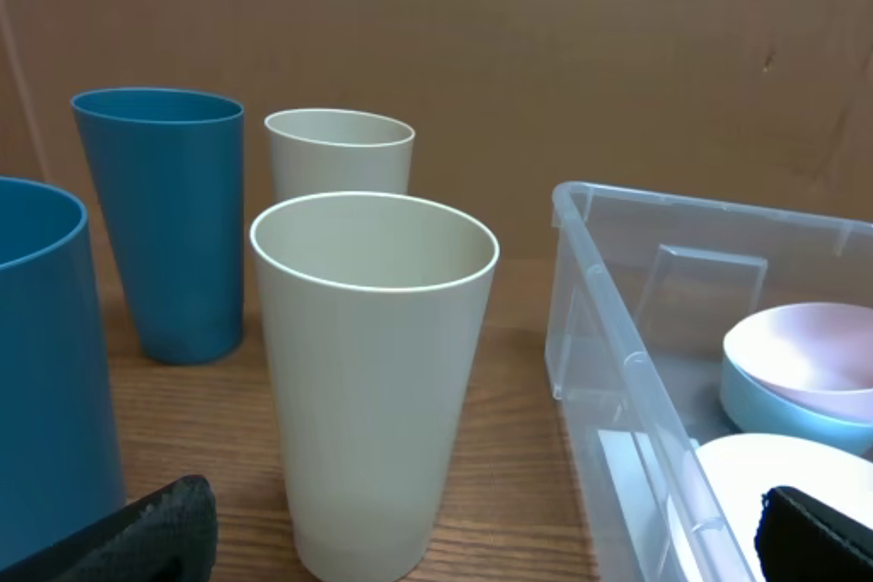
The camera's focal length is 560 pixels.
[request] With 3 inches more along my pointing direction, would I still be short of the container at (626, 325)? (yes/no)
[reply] Yes.
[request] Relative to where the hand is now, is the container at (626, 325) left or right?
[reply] Right.
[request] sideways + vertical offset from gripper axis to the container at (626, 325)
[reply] Right by 2.3 inches, down by 1.5 inches.
